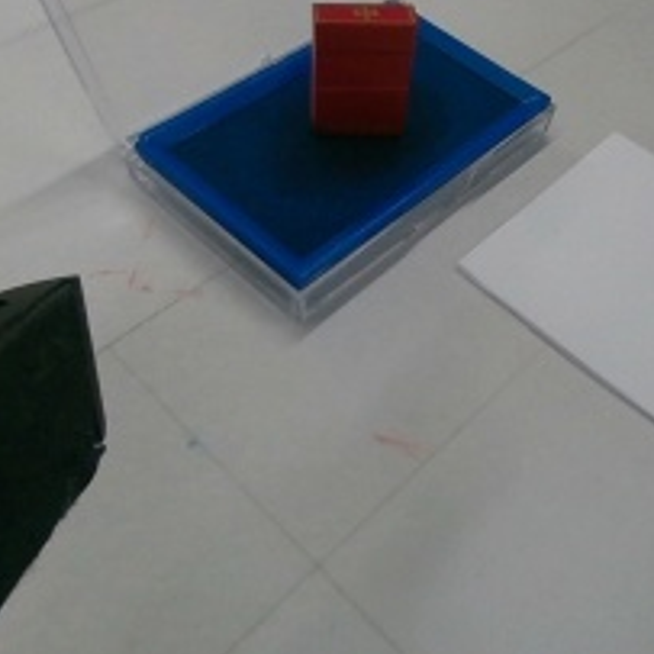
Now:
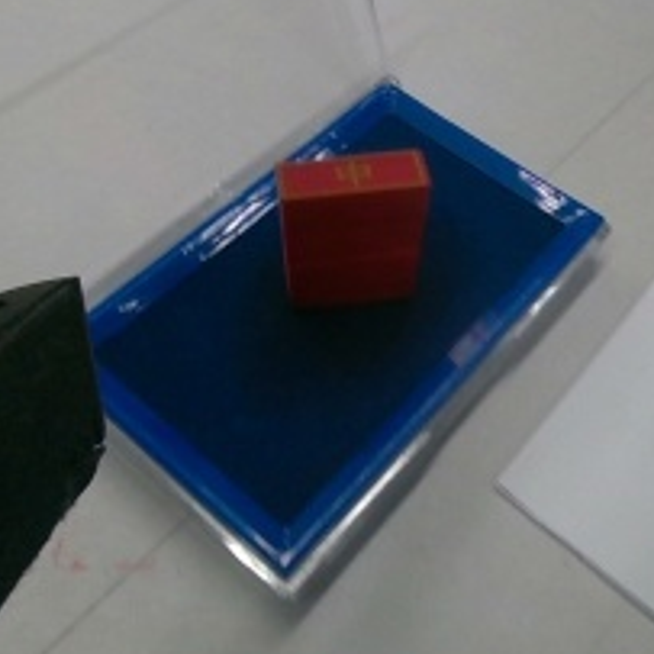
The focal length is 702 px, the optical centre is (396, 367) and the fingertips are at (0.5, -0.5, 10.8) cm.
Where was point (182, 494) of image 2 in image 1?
[227, 236]
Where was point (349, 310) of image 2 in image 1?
[355, 139]
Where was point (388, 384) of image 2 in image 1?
[380, 184]
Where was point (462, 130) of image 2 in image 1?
[449, 36]
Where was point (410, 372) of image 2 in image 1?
[396, 179]
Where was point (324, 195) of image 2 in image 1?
[343, 23]
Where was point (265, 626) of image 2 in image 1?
[281, 336]
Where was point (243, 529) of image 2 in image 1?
[270, 257]
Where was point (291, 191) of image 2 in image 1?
[321, 18]
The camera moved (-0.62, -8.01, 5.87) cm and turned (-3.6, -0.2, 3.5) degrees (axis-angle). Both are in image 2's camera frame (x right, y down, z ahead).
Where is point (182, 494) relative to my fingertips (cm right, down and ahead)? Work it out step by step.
Match in image 1: (227, 236)
Lens distortion: small
With the camera's turn undone = (227, 236) rotated by (3.6, 0.2, -3.5) degrees = (218, 201)
Shift in y = 201 - 494 = -293 px
Pixels from centre = 201 - 367 = -166 px
Depth = (focal length * move down - pixels from centre * move ahead) / shift = (702 * (-8.01) - (-166) * 5.87) / (-293) = (-5623.02 - (-974.42)) / (-293) = -4648.6 / (-293) = 15.9 cm
Right of the camera = (x - centre x) * depth / focal length = (182 - 396) * 15.9 / 702 = -4.8 cm
Down from the camera = (y - centre y) * depth / focal length = (494 - 367) * 15.9 / 702 = 2.9 cm
From the fingertips = (right, down, depth) - fingertips = (-4.8, 2.9, 15.9) - (0.5, -0.5, 10.8) = (-5.3, 3.4, 5.1) cm
If I closed now, would that point be between the fingertips? no
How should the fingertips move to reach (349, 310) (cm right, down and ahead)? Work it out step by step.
Match in image 1: (355, 139)
Lens distortion: small
With the camera's turn undone = (355, 139) rotated by (3.6, 0.2, -3.5) degrees = (341, 92)
Shift in y = 92 - 310 = -218 px
Pixels from centre = 92 - 367 = -275 px
Depth = (focal length * move down - pixels from centre * move ahead) / shift = (702 * (-8.01) - (-275) * 5.87) / (-218) = (-5623.02 - (-1614.25)) / (-218) = -4008.77 / (-218) = 18.4 cm
Right of the camera = (x - centre x) * depth / focal length = (349 - 396) * 18.4 / 702 = -1.2 cm
Down from the camera = (y - centre y) * depth / focal length = (310 - 367) * 18.4 / 702 = -1.5 cm
From the fingertips = (right, down, depth) - fingertips = (-1.2, -1.5, 18.4) - (0.5, -0.5, 10.8) = (-1.7, -1.0, 7.6) cm
If I closed now, would that point be between the fingertips? no
